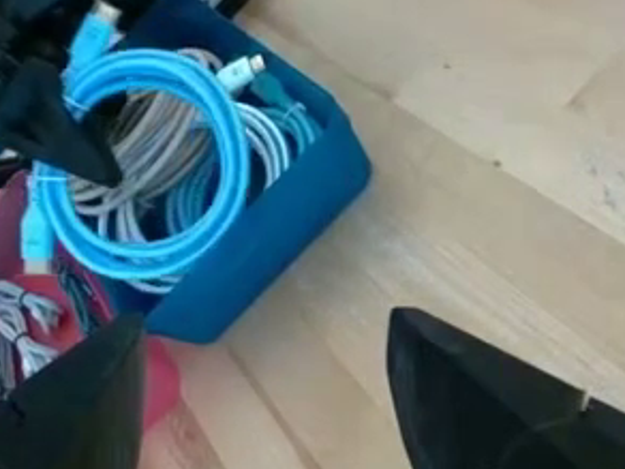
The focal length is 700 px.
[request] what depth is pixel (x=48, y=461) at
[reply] 0.058 m.
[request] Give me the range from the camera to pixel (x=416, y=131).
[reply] 0.448 m.
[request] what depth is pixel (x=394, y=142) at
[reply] 0.453 m.
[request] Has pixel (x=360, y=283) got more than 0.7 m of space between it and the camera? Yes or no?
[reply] No.
